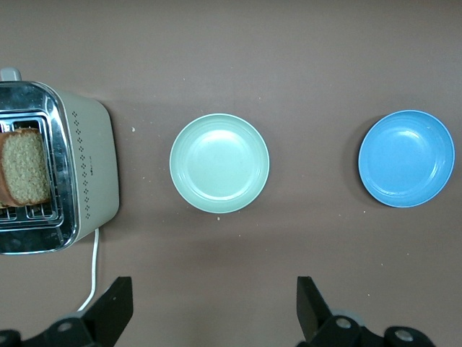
**Question:** How far is the toaster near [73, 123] laterally from where the fingertips are, in meters?
**Answer:** 0.227 left

**Question:** how far left right up down to get on the slice near [24, 183]
Use meters.
**Answer:** 0.274 left / 0.033 up

**Question:** from the fingertips, is the pale green plate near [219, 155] under 0.8 m away
Reply YES or NO.
**Answer:** YES

**Question:** How far ahead, along the approach direction, is the slice near [24, 183] from the gripper fingers, in meters? Number only.
**Answer:** 0.216

**Question:** The toaster: still ahead of the fingertips after they advance 0.6 m in the direction they face? Reply YES or NO.
**Answer:** NO

